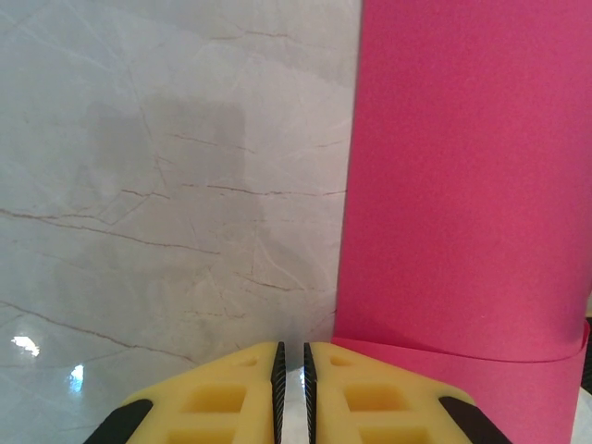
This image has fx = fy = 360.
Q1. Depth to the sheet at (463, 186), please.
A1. roughly 9.3 cm

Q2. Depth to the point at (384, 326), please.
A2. roughly 9.8 cm

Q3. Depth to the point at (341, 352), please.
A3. roughly 8.1 cm

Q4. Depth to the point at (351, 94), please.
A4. roughly 8.6 cm

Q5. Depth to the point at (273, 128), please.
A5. roughly 8.3 cm

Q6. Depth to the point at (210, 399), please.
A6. roughly 7.0 cm

